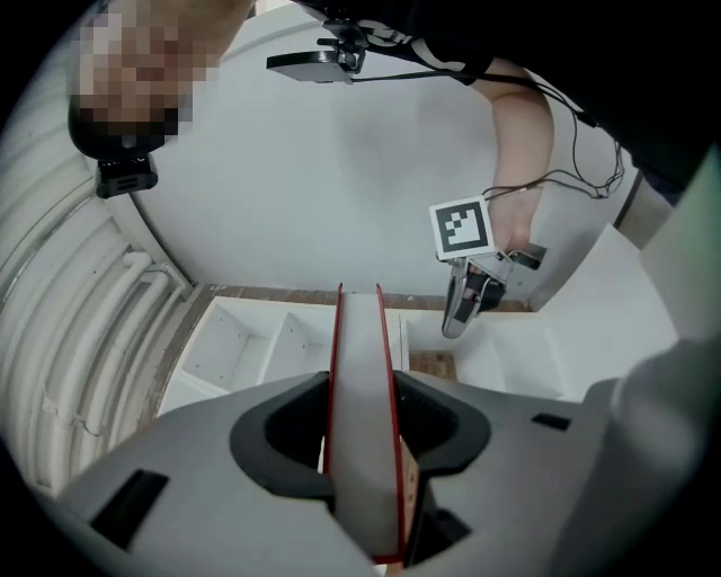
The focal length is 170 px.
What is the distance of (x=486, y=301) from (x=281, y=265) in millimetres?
866

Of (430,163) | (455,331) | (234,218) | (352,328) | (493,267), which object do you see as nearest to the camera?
(352,328)

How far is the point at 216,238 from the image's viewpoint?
2.406ft

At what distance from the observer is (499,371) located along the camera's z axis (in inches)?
12.92

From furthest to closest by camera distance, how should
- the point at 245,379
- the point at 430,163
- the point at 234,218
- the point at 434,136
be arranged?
the point at 234,218 → the point at 245,379 → the point at 430,163 → the point at 434,136

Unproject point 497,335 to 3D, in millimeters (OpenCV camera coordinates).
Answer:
(485, 167, 494)

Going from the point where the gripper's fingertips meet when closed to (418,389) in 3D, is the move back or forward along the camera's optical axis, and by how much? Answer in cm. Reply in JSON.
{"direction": "back", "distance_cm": 2.8}

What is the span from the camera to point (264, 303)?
0.504 meters

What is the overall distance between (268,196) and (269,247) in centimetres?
25.4

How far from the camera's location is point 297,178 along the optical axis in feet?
1.727

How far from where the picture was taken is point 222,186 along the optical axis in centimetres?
54.0

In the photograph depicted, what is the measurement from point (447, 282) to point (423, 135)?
2.117 ft

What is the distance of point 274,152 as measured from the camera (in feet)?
1.507

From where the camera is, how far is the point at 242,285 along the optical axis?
0.994m

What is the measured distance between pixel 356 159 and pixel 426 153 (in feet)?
0.730

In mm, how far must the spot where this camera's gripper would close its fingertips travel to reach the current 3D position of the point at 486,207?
194

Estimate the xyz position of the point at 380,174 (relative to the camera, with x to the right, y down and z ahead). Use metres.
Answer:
(0.067, -0.377, 0.499)

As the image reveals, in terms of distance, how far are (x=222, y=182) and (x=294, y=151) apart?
36.0 cm

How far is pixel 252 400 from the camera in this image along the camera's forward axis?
0.062 m

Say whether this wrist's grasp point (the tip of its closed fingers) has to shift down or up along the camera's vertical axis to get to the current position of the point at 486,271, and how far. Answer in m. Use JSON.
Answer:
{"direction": "up", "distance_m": 0.073}

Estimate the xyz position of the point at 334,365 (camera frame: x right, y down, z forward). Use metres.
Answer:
(-0.018, 0.053, 0.109)

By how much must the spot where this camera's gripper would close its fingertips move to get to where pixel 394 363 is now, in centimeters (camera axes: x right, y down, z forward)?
(7.2, 12.0, 25.8)

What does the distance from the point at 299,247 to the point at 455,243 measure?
0.700m

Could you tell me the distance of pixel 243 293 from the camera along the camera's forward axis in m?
0.951

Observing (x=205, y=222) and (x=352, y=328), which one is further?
(x=205, y=222)

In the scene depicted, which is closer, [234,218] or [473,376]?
[473,376]

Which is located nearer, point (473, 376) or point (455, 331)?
point (455, 331)
